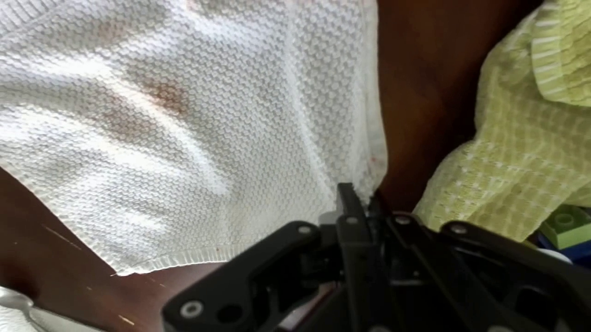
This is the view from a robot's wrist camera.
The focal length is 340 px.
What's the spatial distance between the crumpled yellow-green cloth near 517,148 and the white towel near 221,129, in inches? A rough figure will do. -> The distance is about 8 in.
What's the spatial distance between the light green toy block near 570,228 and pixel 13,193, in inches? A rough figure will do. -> The distance is about 17 in.
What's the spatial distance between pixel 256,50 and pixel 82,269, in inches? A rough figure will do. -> The distance is about 10 in.
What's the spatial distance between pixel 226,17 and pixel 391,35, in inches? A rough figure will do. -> The distance is about 4 in.
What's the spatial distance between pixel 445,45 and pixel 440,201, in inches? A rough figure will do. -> The distance is about 4 in.
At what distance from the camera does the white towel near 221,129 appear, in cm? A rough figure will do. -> 24 cm.
